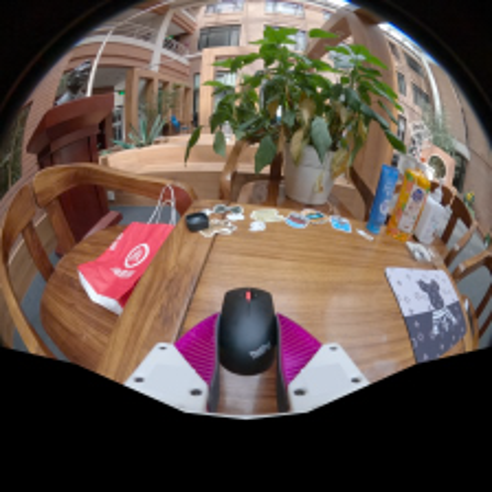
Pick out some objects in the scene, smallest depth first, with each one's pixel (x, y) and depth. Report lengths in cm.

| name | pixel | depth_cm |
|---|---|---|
| blue cylindrical can | [385, 192] | 31.8 |
| small black object | [194, 220] | 32.8 |
| red paper bag | [108, 280] | 36.5 |
| colorful sticker | [295, 220] | 38.4 |
| colorful sticker | [339, 222] | 39.7 |
| colorful sticker | [264, 214] | 39.9 |
| colorful sticker | [312, 216] | 40.8 |
| wooden chair | [367, 196] | 65.7 |

